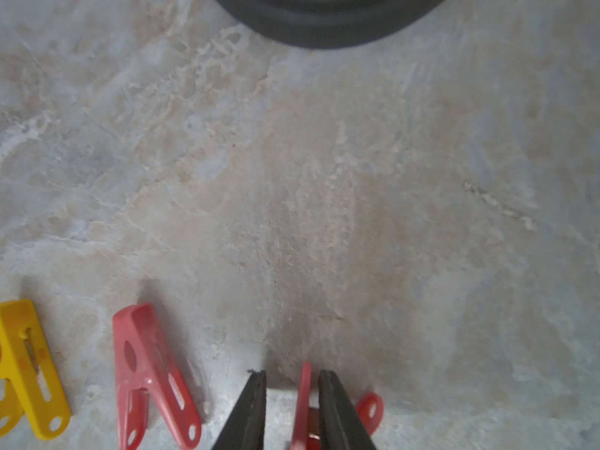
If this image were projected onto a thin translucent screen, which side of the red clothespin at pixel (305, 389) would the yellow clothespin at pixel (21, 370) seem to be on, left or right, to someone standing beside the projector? left
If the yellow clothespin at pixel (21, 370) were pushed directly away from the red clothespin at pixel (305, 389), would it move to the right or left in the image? left
